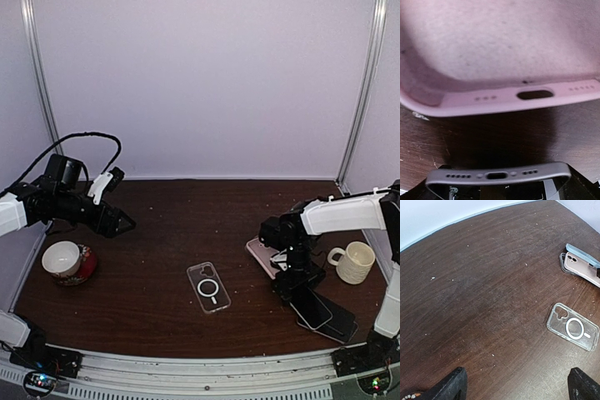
**Question:** Camera view: the empty pink phone case at (x=584, y=267) left or right of the gripper?
**Answer:** right

**Question:** With 0.2 m more along my pointing direction, would I still be short of the empty pink phone case at (x=584, y=267)? (yes/no)
**Answer:** yes

**Question:** To have my jaws aim straight at the empty pink phone case at (x=584, y=267), which way in my camera view: up or down?
**Answer:** up

